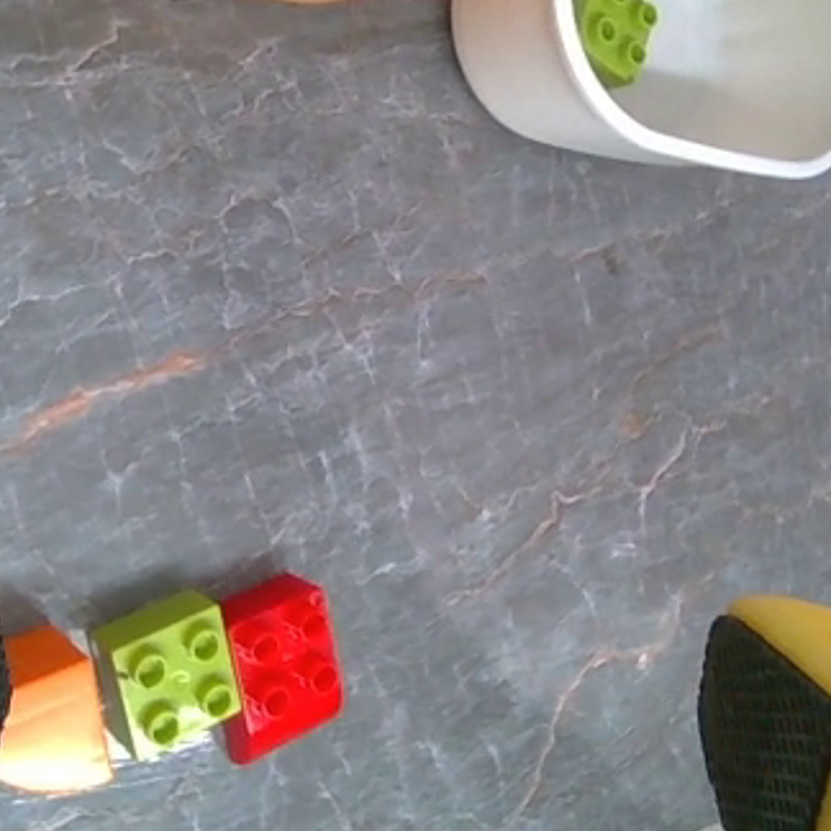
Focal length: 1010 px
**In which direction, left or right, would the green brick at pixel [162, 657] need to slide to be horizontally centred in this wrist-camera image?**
right

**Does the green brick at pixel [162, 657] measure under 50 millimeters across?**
yep

